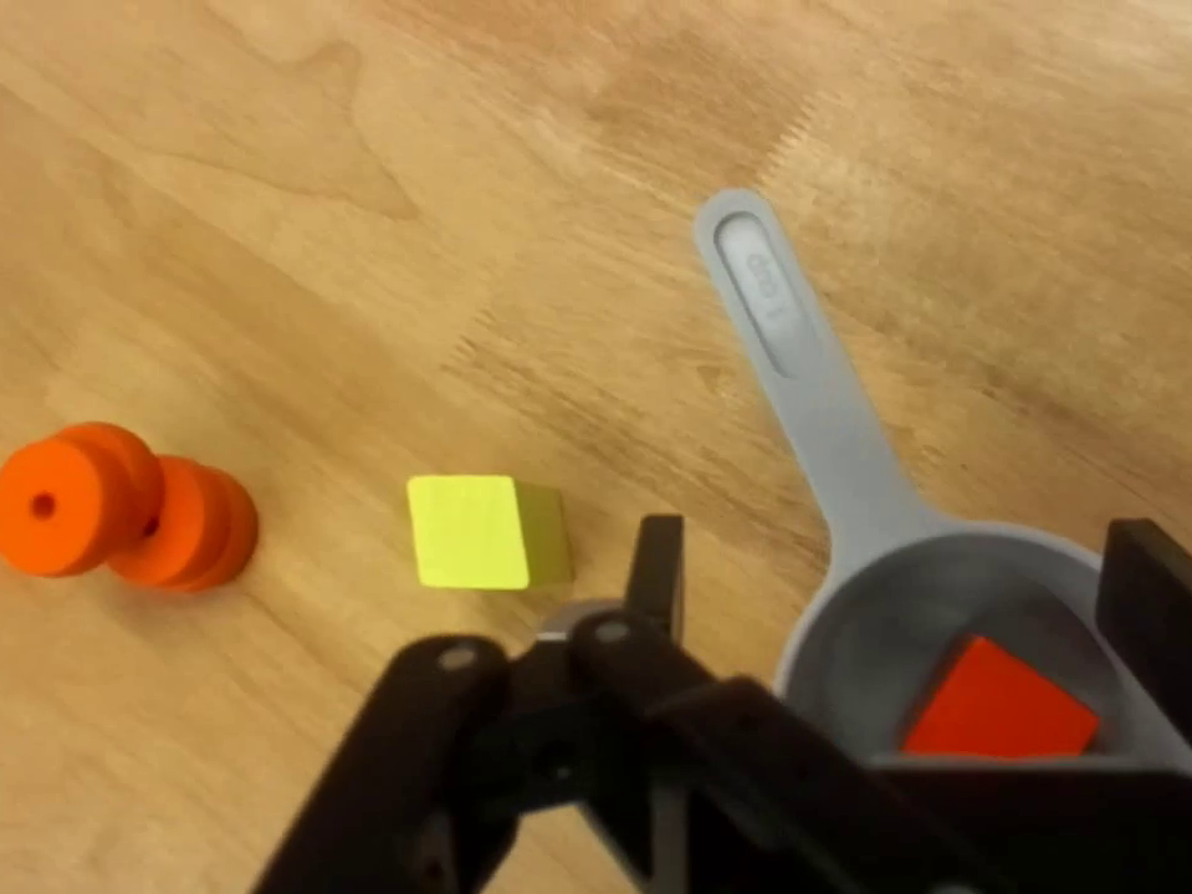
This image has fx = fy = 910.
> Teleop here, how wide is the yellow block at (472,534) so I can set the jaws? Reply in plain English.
The yellow block at (472,534) has a width of 0.028 m.
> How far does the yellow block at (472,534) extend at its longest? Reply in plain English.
From one end to the other, the yellow block at (472,534) is roughly 0.041 m.
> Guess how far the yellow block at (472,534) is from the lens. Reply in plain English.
The z-distance from the camera to the yellow block at (472,534) is 0.226 m.
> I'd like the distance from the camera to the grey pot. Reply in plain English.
The grey pot appears at a camera distance of 0.237 m.
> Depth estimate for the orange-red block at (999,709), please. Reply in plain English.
Along the camera's viewing axis, the orange-red block at (999,709) is 0.203 m out.
